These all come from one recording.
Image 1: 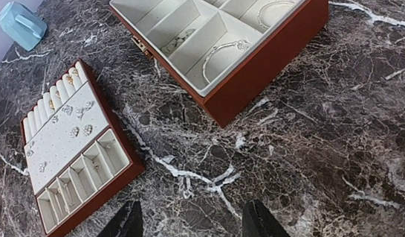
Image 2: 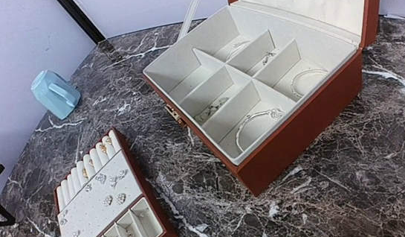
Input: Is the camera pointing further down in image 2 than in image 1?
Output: No.
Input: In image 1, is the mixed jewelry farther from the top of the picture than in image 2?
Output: No.
